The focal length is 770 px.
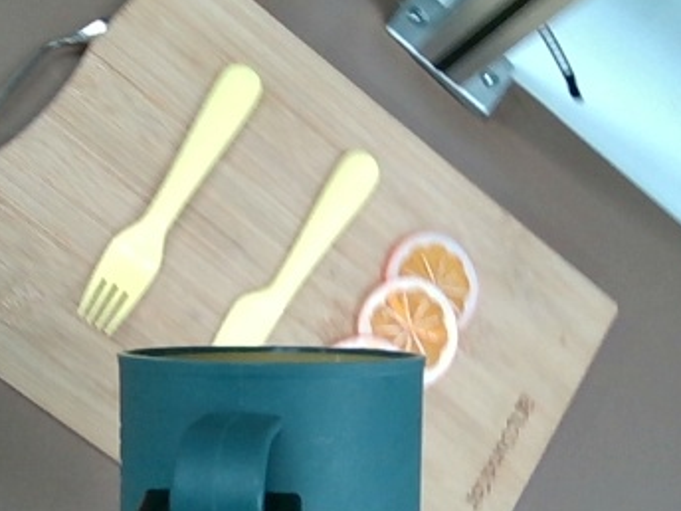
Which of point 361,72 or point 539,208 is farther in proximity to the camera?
point 539,208

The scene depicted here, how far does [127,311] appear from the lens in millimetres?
362

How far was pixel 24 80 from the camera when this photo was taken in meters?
0.381

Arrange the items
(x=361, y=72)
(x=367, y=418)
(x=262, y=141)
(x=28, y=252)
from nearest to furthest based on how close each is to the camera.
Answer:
(x=367, y=418) → (x=28, y=252) → (x=262, y=141) → (x=361, y=72)

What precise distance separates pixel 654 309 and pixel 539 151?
125mm

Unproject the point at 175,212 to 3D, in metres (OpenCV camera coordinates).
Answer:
(-0.082, -0.021, 0.375)

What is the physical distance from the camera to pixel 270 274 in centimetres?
39.4

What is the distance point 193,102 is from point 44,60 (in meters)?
0.080

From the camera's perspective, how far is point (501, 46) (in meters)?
0.425

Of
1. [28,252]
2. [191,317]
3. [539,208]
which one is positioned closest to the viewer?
[28,252]

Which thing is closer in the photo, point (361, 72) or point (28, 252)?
point (28, 252)

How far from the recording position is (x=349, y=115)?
1.409 feet

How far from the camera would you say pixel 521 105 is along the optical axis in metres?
0.494

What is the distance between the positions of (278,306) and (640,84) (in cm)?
31.8

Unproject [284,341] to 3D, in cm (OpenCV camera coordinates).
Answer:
(-2.9, 4.4, 39.0)

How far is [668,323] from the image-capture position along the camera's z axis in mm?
506

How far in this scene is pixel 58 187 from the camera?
36.3 centimetres

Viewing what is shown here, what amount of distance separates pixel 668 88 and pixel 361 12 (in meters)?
0.238

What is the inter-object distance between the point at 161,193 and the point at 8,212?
73 mm

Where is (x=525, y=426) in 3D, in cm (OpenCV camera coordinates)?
(10.2, 9.6, 43.7)

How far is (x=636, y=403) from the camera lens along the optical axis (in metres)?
0.486

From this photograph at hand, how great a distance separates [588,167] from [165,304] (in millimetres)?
290
